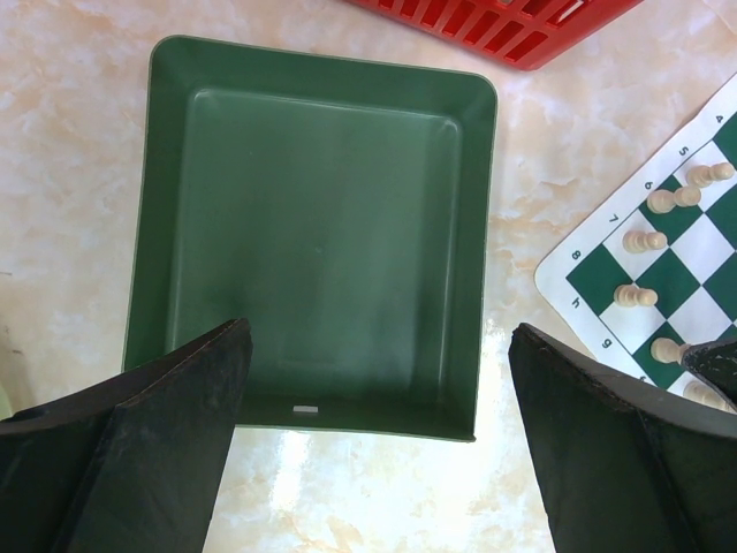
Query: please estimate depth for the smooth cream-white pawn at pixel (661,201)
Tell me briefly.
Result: Approximately 30.7 centimeters.
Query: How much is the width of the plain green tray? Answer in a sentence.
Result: It measures about 18.3 centimeters.
